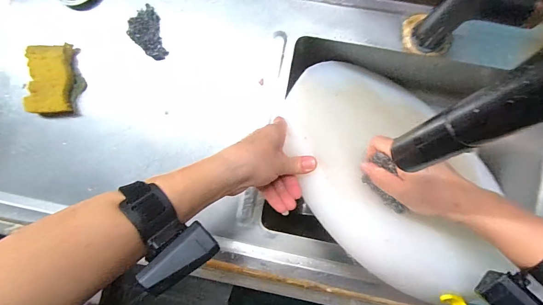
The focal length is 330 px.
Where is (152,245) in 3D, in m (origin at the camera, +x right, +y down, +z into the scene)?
(-0.103, 0.081, 0.281)

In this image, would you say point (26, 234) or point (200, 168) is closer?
point (26, 234)

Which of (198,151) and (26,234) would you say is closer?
(26,234)

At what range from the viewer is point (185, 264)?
11.15 inches

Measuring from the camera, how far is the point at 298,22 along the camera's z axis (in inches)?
20.07

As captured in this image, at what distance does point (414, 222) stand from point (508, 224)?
96 millimetres

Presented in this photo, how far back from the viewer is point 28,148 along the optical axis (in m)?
0.532

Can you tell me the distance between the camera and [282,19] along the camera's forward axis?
1.671ft

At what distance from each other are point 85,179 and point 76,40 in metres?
0.223

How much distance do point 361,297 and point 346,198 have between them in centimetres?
20.2

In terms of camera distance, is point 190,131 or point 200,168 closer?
point 200,168

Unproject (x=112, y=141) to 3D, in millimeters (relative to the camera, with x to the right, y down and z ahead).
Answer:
(-256, -18, 526)

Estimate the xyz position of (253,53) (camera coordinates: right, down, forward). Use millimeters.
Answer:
(-29, -157, 513)

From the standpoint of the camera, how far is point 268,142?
1.155ft

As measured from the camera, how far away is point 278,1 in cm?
50.8

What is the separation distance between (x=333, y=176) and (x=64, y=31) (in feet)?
1.600

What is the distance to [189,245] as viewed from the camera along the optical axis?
28.8 cm

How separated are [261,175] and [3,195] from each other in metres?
0.462

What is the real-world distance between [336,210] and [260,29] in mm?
306

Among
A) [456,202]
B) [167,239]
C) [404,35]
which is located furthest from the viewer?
[404,35]

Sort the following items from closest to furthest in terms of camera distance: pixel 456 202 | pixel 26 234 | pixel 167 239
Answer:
1. pixel 26 234
2. pixel 167 239
3. pixel 456 202

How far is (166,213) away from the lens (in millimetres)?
291

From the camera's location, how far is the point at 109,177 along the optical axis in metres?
0.520
